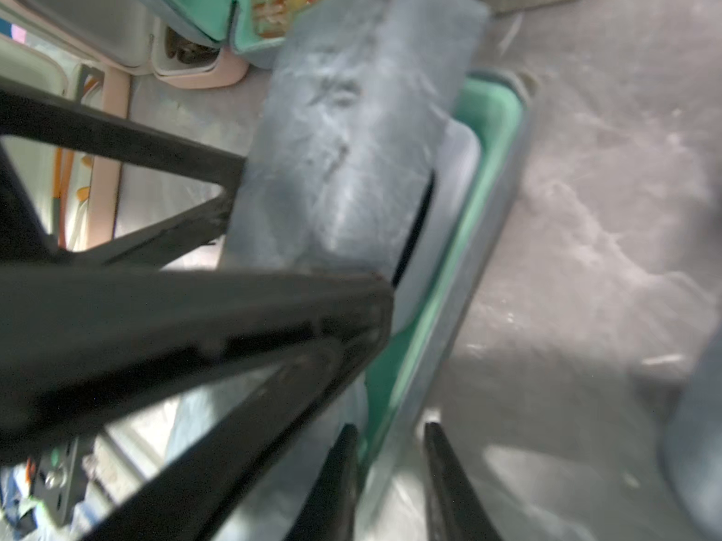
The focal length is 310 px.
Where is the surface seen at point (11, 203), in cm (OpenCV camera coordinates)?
(-7.7, -1.4, 7.2)

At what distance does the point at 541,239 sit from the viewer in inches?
3.37

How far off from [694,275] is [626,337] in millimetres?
19

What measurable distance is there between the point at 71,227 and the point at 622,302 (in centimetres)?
30.9

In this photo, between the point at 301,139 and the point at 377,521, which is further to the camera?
the point at 377,521

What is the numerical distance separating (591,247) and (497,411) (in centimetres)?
5.0

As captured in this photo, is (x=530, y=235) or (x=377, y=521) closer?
(x=530, y=235)

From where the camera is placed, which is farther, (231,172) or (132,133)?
(231,172)

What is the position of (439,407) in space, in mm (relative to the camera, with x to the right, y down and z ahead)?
(25, 41, 99)

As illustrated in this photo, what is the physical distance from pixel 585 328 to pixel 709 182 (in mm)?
41

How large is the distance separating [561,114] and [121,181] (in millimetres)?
269

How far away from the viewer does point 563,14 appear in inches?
3.30

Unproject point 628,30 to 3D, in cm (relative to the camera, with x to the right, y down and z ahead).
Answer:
(7.0, -5.9, 7.7)

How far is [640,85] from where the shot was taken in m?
0.07

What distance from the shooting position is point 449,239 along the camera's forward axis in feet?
0.29

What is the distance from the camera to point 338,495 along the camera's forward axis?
67 mm

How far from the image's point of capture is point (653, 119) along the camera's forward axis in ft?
0.24

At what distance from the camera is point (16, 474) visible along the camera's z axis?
255 mm

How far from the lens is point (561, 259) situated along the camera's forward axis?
0.272 feet

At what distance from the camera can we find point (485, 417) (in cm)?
9.1

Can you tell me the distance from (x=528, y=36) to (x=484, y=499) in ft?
0.42
